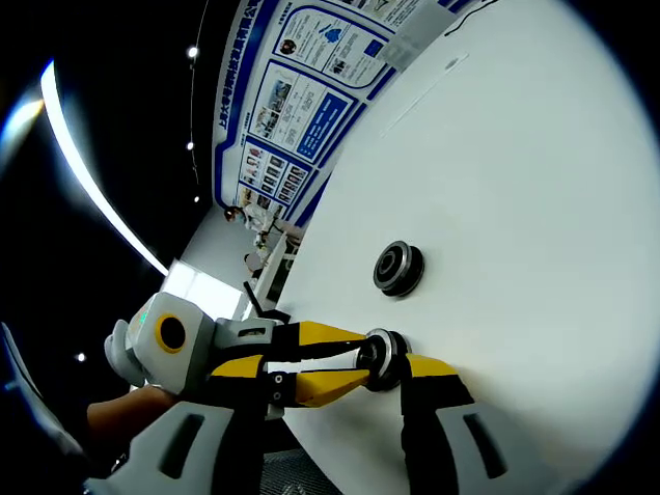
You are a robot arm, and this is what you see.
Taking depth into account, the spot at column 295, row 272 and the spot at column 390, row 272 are 20 in apart.
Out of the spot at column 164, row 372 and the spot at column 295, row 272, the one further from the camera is the spot at column 295, row 272.
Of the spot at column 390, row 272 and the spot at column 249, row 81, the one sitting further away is the spot at column 249, row 81.
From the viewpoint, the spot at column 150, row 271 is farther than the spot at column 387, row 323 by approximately 107 in.
